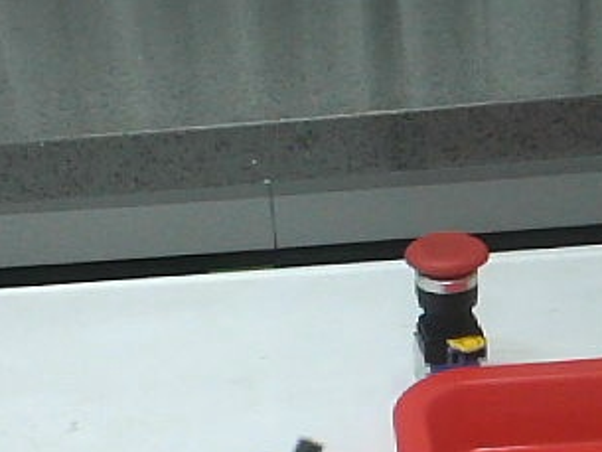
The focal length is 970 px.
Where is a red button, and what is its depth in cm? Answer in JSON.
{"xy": [445, 255], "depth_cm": 44.4}
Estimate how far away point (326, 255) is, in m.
0.62
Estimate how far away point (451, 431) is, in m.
0.42
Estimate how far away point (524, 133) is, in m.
0.58
